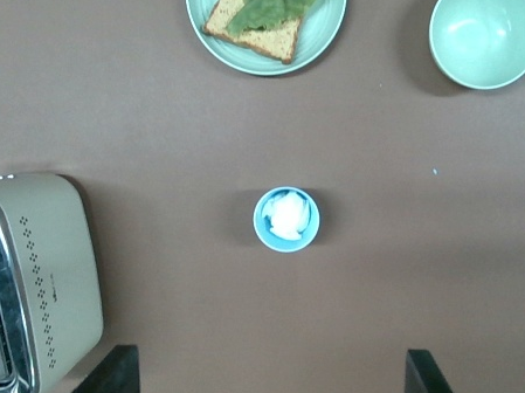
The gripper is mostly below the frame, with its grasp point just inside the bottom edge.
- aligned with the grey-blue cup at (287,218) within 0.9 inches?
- Yes
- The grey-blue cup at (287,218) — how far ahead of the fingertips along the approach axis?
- 418 millimetres
